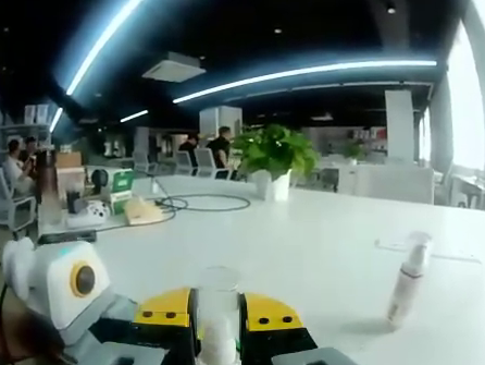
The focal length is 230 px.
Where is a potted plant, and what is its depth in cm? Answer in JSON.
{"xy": [275, 151], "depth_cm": 83.7}
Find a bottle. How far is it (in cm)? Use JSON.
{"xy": [410, 275], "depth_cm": 17.3}
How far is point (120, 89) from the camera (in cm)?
416.7
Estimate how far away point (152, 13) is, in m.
2.154
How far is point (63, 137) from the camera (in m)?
4.395
